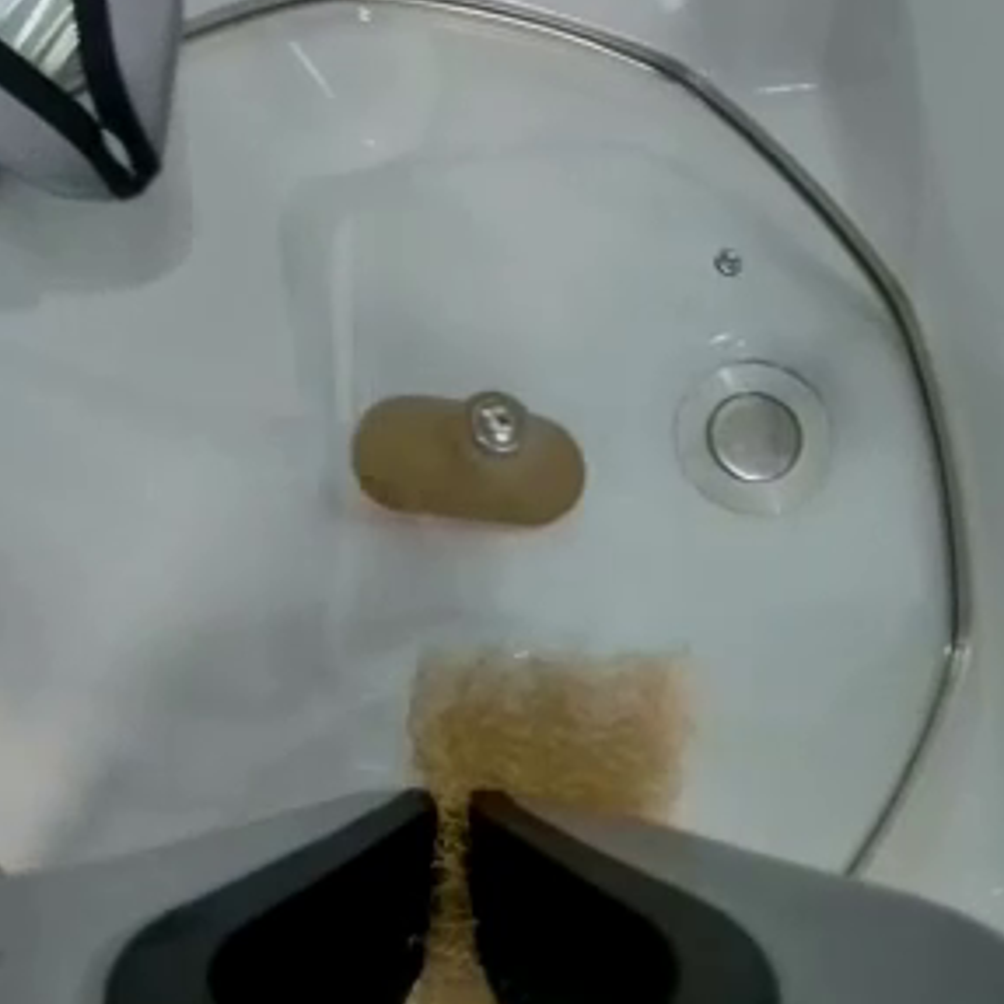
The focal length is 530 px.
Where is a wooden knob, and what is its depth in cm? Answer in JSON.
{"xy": [477, 460], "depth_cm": 14.0}
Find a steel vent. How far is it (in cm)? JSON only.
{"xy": [760, 435], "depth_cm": 18.3}
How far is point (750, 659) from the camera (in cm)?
16.4
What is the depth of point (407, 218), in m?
0.210
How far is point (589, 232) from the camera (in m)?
0.203
